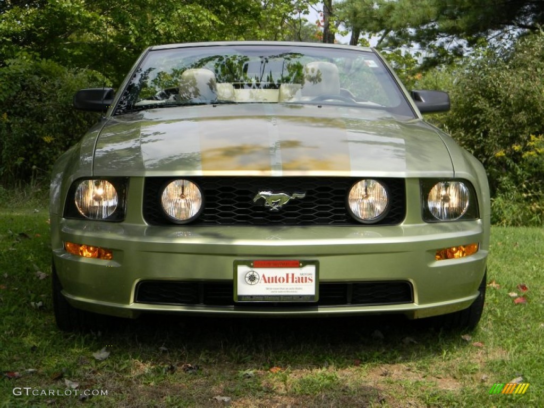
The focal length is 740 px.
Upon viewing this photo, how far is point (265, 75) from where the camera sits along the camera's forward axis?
4.30 metres

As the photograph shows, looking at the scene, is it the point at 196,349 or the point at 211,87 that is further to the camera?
the point at 211,87

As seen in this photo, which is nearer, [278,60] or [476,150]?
[278,60]

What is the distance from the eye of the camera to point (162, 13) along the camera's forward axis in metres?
12.2

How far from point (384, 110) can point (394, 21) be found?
11.3m

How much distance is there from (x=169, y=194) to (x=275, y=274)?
0.55 metres

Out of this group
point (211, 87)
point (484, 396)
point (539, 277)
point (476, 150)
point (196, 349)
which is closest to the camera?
point (484, 396)

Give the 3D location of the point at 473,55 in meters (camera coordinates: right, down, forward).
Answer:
(3.25, -2.39, 11.92)

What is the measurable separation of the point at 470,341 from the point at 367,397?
92 centimetres

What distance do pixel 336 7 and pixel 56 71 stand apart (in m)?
9.00

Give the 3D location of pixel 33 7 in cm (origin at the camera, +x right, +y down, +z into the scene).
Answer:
(-394, -326, 1223)

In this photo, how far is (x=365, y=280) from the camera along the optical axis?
3.00 m

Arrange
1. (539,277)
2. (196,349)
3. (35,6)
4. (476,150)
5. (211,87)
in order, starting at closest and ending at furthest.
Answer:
(196,349)
(211,87)
(539,277)
(476,150)
(35,6)

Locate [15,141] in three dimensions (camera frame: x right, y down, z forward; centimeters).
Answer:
(-338, -83, 975)

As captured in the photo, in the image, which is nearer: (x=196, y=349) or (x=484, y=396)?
(x=484, y=396)

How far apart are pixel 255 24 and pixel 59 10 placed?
5.57m

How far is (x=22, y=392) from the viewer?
2.87 meters

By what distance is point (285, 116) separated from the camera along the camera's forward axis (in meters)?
3.55

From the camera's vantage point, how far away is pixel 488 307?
13.8 feet

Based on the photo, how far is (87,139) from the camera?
135 inches

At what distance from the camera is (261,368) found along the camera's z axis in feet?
10.5

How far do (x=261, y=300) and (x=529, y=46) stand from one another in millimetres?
8342

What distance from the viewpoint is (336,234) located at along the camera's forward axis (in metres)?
2.97
